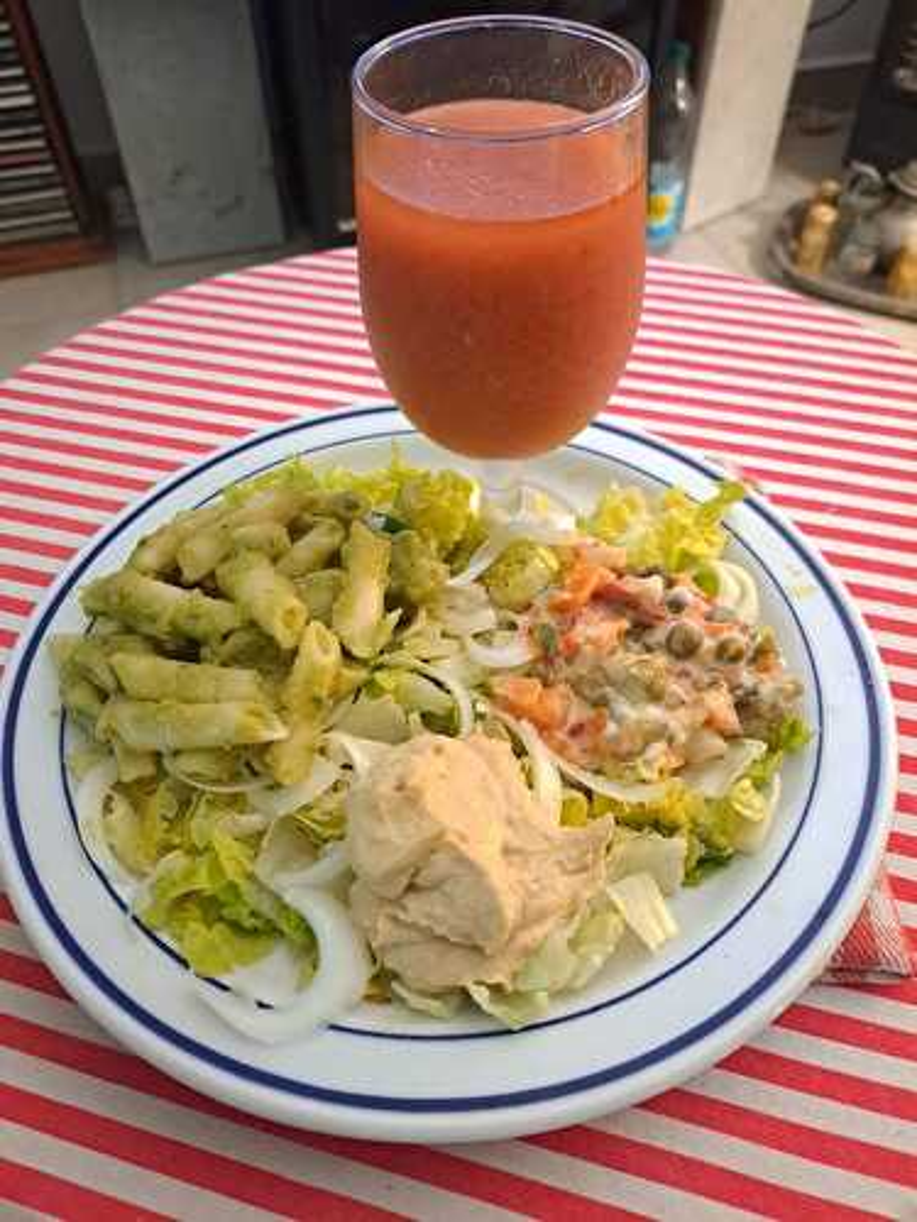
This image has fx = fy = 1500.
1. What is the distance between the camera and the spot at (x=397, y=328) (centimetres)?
41.8
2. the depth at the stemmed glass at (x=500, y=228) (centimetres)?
38.9
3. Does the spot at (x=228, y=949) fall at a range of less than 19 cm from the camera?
nope
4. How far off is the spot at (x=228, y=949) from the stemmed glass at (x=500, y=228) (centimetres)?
19.6
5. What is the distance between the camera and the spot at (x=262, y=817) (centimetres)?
39.5
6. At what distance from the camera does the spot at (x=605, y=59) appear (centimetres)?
41.2
